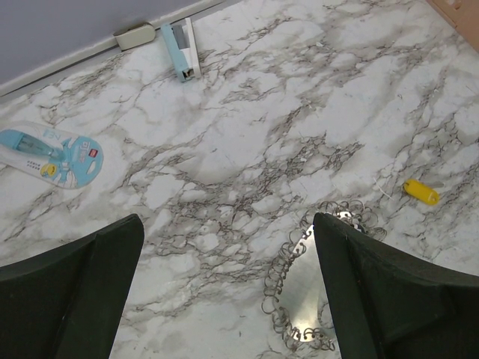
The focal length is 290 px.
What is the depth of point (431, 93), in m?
0.44
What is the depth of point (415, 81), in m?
0.45
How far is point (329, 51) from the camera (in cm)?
47.1
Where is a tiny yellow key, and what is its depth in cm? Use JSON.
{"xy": [420, 191], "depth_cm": 39.3}
